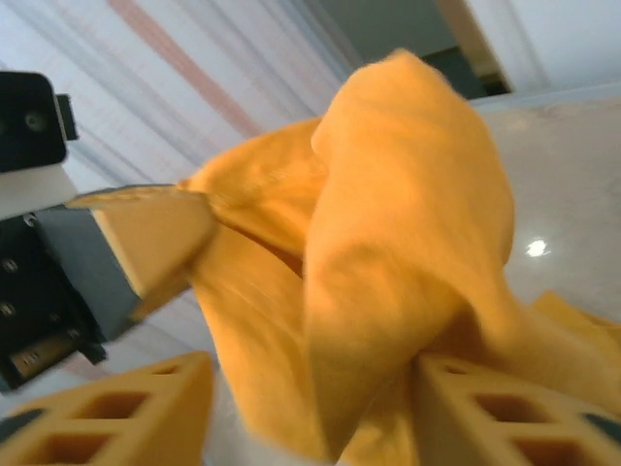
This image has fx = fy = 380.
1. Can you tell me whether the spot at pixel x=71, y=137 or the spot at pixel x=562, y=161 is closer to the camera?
spot at pixel x=71, y=137
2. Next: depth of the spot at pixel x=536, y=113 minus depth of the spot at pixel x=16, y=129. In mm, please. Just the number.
386
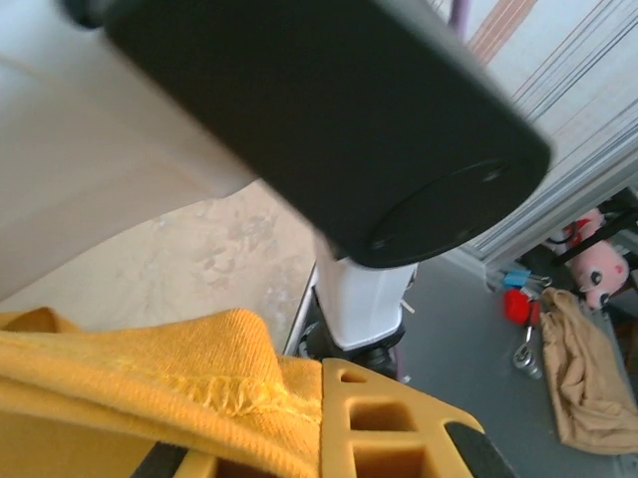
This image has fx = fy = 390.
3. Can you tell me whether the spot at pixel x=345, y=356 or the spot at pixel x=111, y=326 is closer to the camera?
spot at pixel x=345, y=356
